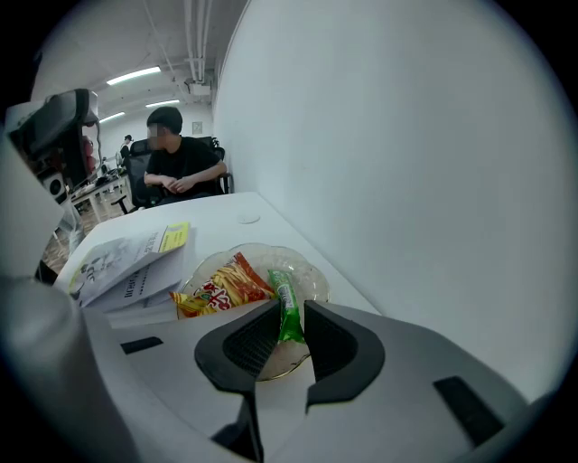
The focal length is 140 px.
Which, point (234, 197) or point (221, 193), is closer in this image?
point (234, 197)

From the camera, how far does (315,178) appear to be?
0.212 m

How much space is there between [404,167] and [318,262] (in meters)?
0.174

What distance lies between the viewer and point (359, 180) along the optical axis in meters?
0.146

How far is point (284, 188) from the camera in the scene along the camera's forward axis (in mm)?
308

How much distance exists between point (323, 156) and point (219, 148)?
1.317m

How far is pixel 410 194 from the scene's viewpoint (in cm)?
10.1

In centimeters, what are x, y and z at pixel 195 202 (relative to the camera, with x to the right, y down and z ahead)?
(-30.6, -9.5, 38.2)

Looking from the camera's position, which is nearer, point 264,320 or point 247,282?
point 264,320

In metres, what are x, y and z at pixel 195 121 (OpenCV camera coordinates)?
(-2.691, -3.108, 2.755)

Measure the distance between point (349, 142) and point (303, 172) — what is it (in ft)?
0.342

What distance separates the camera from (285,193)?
0.308m

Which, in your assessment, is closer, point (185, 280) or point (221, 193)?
point (185, 280)

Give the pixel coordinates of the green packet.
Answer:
(286, 313)

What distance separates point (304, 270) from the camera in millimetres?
174

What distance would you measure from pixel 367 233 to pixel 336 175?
0.288 feet

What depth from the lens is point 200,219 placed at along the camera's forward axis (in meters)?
0.296

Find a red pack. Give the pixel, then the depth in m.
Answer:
(220, 287), 0.110 m

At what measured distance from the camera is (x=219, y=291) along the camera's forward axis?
0.349 ft
